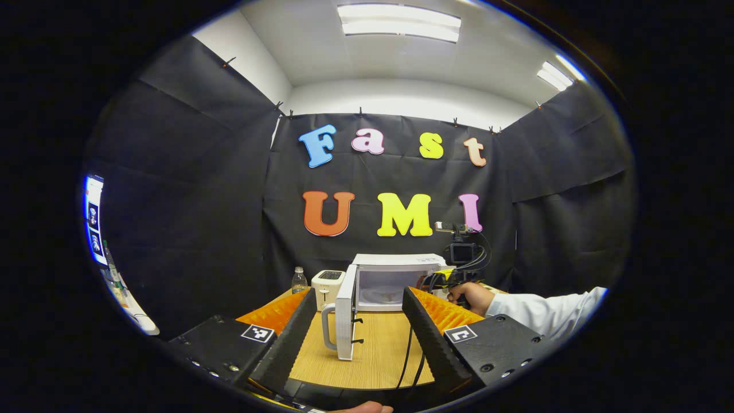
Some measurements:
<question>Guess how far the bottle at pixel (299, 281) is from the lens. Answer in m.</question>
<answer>0.567</answer>
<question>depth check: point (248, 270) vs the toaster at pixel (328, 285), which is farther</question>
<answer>point (248, 270)</answer>
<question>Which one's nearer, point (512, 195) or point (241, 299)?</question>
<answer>point (241, 299)</answer>
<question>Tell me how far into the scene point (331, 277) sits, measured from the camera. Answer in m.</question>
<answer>0.668</answer>
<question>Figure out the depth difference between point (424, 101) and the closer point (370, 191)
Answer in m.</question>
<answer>0.318</answer>
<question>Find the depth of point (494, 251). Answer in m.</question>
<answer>0.992</answer>
